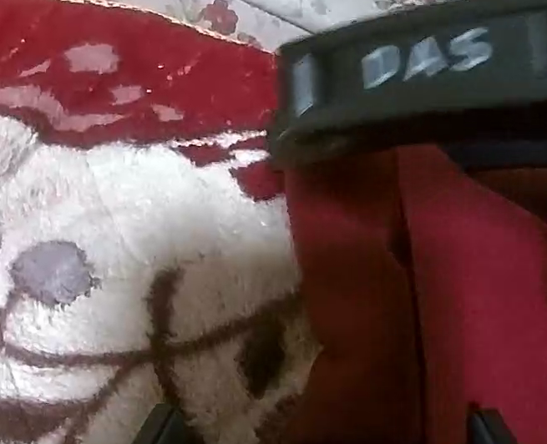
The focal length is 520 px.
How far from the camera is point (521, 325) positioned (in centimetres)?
12.4

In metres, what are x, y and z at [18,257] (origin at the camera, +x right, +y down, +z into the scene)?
(-0.081, 0.009, 0.150)

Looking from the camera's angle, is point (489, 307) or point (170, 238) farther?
point (170, 238)

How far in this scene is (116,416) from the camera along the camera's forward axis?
121 millimetres

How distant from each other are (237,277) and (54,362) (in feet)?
0.20

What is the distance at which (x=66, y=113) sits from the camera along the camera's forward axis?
8.00 inches

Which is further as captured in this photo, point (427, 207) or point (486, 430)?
point (427, 207)

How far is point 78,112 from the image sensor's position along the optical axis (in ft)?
0.68

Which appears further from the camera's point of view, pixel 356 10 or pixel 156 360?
pixel 356 10

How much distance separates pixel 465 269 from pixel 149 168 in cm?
11.9

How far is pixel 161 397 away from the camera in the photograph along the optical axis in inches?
4.99

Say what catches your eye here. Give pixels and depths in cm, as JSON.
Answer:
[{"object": "dark red garment", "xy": [498, 350], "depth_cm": 11.9}]

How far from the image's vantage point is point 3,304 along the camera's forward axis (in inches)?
5.43

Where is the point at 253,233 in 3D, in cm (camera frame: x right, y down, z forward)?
(-0.7, 0.4, 17.4)

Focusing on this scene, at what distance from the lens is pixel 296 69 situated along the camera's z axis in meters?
0.09

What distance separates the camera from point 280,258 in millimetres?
169

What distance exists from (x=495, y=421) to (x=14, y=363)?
0.12 metres

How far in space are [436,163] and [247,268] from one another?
6.7cm
